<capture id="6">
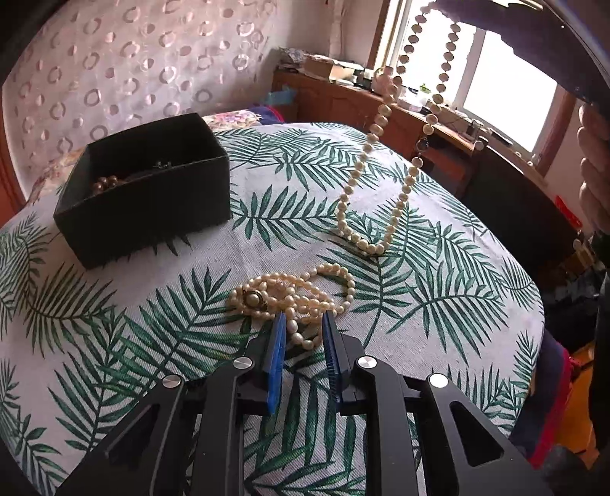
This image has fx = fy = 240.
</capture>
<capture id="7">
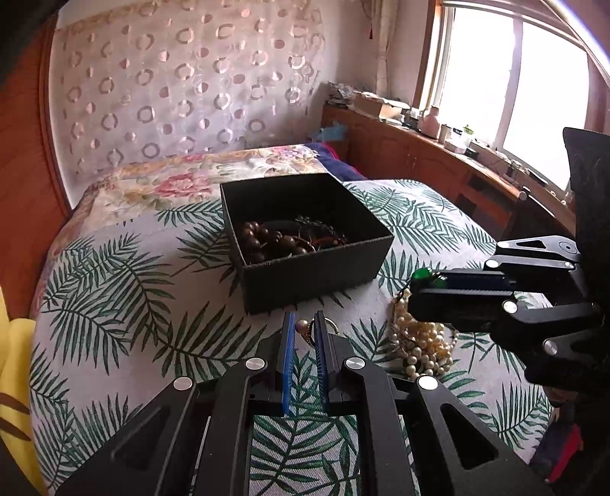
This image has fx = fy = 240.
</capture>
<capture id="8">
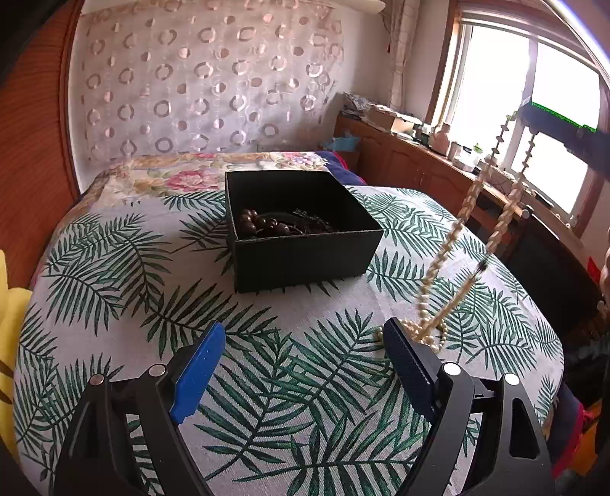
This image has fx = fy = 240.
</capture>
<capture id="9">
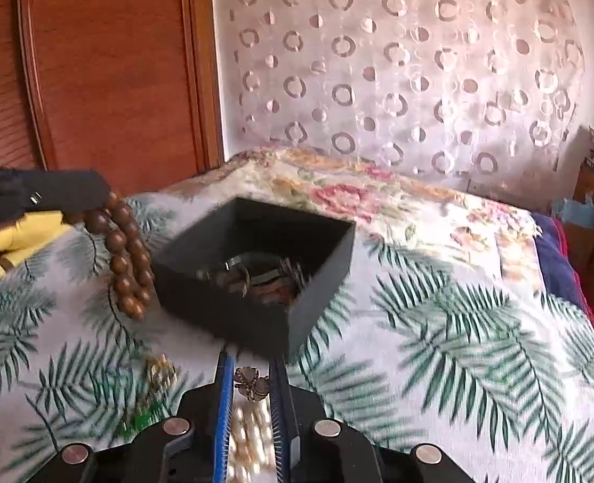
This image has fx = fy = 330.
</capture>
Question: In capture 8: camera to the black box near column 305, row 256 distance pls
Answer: Around 7.2 inches.

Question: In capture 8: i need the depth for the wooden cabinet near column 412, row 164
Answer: Around 54.1 inches.

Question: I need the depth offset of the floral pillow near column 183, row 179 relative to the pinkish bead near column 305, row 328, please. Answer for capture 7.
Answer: Around 32.2 inches.

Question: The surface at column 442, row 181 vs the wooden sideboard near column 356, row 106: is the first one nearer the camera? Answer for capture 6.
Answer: Yes.

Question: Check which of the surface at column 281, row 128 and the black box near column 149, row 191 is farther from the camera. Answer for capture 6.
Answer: The surface at column 281, row 128.

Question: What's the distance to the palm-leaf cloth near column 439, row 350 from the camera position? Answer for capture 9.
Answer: Around 9.2 inches.

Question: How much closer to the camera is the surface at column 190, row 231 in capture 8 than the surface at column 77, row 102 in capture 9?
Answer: 20.3 inches.

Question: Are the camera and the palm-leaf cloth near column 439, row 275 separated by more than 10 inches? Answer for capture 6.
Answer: No.

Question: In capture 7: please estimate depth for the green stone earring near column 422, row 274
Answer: Around 4.2 inches.

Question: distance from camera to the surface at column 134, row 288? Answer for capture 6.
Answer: Around 4.8 inches.

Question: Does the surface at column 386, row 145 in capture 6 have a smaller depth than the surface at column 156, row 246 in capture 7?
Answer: No.

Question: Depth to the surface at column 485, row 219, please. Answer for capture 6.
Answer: Around 21.4 inches.

